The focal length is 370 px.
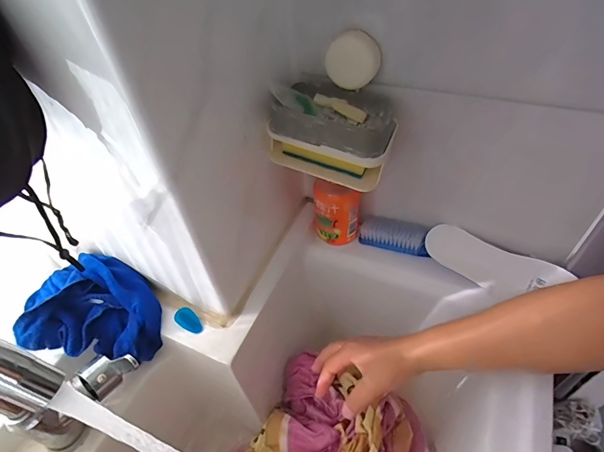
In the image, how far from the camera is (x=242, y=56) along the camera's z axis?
1.145ft

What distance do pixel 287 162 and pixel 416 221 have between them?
0.225 metres

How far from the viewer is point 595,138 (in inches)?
14.23

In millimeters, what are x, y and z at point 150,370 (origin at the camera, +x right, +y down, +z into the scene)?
(-188, 179, 458)

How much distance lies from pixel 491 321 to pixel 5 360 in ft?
1.234

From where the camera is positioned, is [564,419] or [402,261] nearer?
[402,261]

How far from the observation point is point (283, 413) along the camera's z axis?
0.507 m

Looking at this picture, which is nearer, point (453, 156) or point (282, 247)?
point (453, 156)

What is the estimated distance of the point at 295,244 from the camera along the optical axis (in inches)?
22.06

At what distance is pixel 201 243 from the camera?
0.359 m

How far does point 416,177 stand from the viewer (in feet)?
1.625

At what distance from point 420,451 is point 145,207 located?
0.466 metres

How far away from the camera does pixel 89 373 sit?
15.65 inches

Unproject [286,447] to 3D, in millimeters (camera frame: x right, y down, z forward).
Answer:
(-20, 283, 469)

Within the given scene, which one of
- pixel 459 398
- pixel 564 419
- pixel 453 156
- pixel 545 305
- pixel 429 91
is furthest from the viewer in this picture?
pixel 564 419

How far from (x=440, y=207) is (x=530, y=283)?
5.69 inches

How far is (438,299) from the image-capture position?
1.624 feet

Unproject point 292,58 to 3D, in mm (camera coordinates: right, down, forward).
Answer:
(-11, -202, 443)

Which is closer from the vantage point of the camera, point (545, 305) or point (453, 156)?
point (545, 305)

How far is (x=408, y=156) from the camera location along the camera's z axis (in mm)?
476

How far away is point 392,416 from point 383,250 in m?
0.222

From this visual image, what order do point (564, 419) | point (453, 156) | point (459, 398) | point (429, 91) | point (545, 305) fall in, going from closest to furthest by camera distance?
point (545, 305), point (429, 91), point (453, 156), point (459, 398), point (564, 419)

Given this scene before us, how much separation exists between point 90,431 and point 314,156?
0.398 m
